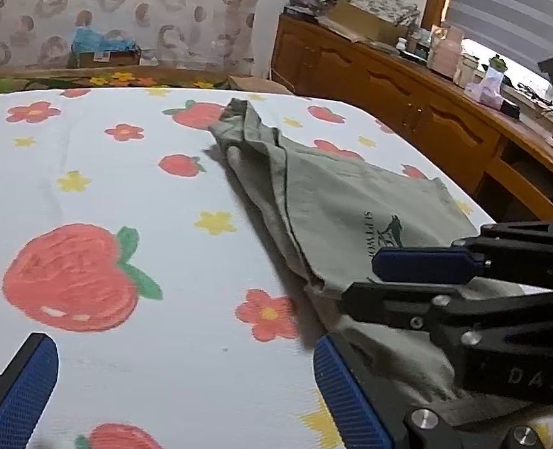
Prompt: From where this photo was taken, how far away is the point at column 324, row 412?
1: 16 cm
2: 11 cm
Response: 1

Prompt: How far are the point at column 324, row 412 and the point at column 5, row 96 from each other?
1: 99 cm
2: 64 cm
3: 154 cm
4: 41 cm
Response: 4

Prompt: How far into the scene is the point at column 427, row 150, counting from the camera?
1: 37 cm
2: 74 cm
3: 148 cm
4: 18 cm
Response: 3

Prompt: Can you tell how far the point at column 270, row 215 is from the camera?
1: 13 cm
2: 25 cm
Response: 2

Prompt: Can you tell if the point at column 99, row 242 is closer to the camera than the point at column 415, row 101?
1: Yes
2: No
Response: 1

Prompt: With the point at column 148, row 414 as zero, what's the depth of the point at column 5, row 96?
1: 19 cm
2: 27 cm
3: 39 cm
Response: 1

